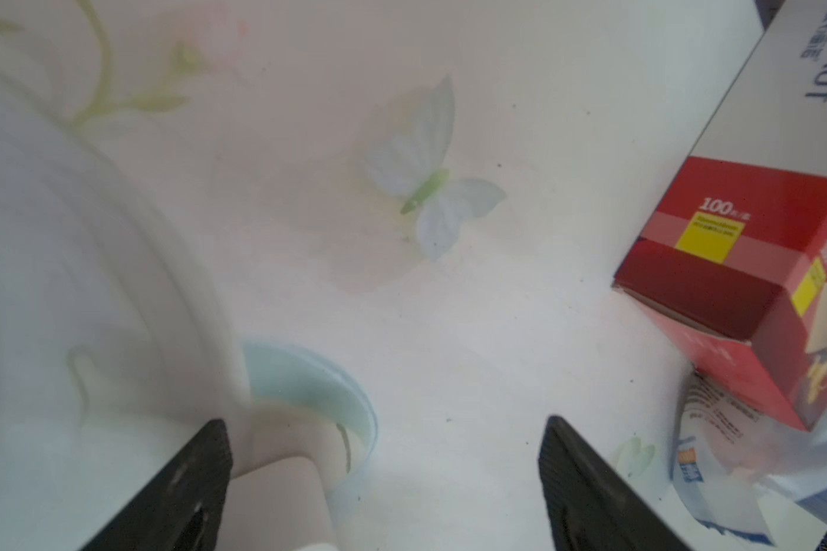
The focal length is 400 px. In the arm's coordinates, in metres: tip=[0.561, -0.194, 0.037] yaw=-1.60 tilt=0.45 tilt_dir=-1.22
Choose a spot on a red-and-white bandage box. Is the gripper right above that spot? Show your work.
Red-and-white bandage box: at (754, 244)
Going straight down, the gripper lands at: (357, 380)
Offset right in the image: about 0.127 m
Offset up in the image: about 0.030 m
Image right, in the arm's axes = (cos(yaw), sin(yaw)) = (cos(-1.60), sin(-1.60)) = (-0.029, -1.000)
Image up, in the arm's axes = (-sin(yaw), cos(yaw)) = (1.000, -0.029)
Move = offset right * image right + offset up * image up = 0.127 * (-0.029, -1.000) + 0.030 * (1.000, -0.029) = (0.026, -0.128) m
New position = tip + move = (0.561, -0.194) + (0.026, -0.128) = (0.587, -0.322) m
Distance to move = sqrt(0.026^2 + (-0.128)^2) = 0.131 m
Lined up (within 0.02 m)? 0.131 >= 0.02, so no
